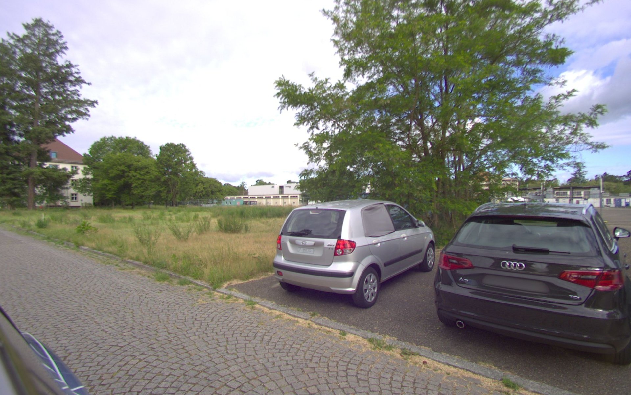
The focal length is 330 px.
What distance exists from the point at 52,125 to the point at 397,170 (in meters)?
61.0

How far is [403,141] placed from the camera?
1263 centimetres

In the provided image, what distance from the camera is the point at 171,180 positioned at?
53777 millimetres

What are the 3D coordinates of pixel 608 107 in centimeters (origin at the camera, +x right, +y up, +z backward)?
(800, 230, -880)

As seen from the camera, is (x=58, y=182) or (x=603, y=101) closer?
(x=603, y=101)

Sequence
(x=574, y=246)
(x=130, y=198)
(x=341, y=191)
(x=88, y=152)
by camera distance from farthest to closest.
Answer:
(x=88, y=152)
(x=130, y=198)
(x=341, y=191)
(x=574, y=246)

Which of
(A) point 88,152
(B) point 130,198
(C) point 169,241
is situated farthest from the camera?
(A) point 88,152

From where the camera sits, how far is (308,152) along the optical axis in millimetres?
12069

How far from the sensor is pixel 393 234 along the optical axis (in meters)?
5.20

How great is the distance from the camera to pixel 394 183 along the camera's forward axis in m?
9.35

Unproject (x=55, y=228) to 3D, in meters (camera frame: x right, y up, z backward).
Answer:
(-13.19, -1.60, -16.95)

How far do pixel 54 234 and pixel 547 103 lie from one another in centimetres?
1894

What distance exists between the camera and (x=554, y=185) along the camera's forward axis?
9644 mm

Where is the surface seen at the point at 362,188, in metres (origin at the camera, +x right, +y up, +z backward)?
(1.32, 0.21, -8.24)

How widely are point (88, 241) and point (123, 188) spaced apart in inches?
2478

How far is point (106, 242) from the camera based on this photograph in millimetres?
11352

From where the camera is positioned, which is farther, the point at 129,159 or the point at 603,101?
the point at 129,159

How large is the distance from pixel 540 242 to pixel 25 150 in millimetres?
63066

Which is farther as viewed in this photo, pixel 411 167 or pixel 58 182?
pixel 58 182

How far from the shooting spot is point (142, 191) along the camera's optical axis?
198 ft

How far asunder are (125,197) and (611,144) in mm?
70530

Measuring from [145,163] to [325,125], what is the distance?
64712mm

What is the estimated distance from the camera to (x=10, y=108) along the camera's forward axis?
51.0 metres
